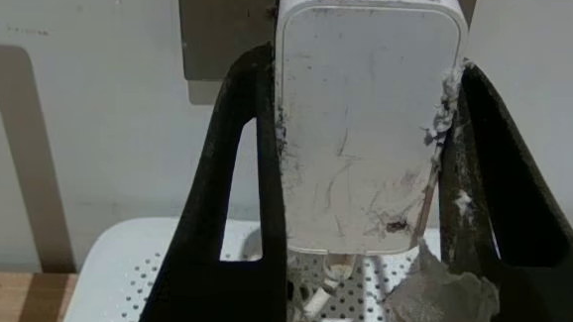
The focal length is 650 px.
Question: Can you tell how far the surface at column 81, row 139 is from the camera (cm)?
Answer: Approx. 23.4 cm

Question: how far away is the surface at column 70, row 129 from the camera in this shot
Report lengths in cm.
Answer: Approx. 23.1 cm

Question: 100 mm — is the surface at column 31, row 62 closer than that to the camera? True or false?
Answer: False

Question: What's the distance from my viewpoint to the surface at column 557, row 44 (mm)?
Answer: Approx. 213 mm

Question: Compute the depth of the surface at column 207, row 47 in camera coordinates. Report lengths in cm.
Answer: Approx. 19.8 cm

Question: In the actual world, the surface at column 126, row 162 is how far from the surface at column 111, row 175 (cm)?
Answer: Approx. 0.9 cm

